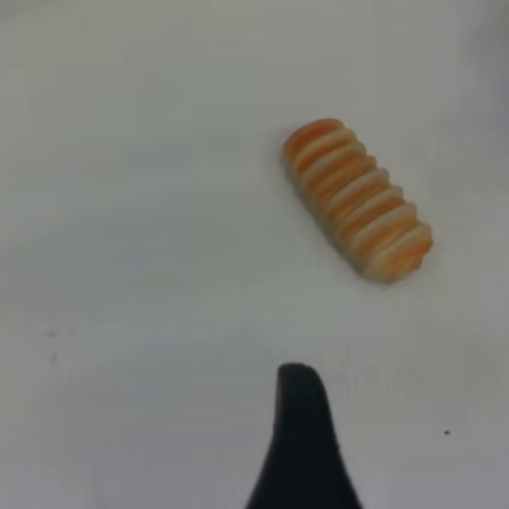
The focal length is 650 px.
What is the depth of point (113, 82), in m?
0.595
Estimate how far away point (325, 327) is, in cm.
49.9
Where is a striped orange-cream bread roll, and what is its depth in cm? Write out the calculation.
Position in the image: (360, 198)
Endpoints: (298, 130), (410, 272)
Span in the image = sqrt((410 - 298)**2 + (272 - 130)**2) = 181 px
Real span ~ 14.6 cm
Distance = focal length * real span / span in the image = 650 * 14.6 / 181 = 52.4 cm
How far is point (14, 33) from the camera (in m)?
0.619
